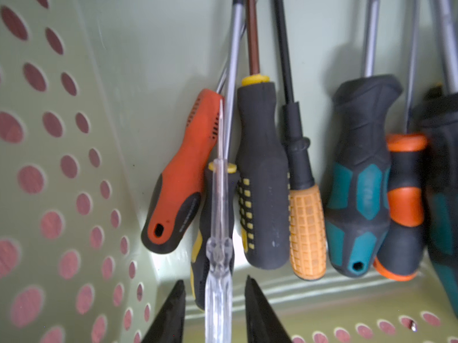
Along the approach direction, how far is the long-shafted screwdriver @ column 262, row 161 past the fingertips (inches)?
about 1.1 in
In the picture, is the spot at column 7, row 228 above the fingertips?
yes
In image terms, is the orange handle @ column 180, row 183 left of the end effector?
yes
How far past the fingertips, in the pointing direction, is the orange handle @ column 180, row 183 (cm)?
about 2.4 cm
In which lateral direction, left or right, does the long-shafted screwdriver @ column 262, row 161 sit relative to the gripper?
right
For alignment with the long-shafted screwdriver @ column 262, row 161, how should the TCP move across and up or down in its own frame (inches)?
right 0.9 in, up 1.9 in
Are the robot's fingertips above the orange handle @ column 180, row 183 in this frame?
no
